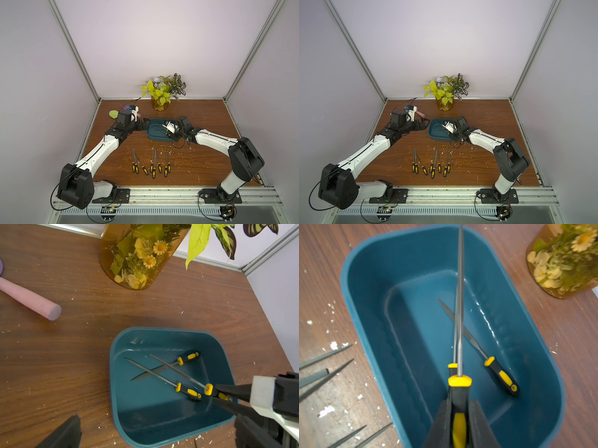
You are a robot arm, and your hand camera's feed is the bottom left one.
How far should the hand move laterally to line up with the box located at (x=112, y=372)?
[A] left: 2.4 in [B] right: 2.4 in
A
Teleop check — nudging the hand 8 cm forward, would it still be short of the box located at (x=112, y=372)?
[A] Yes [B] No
A
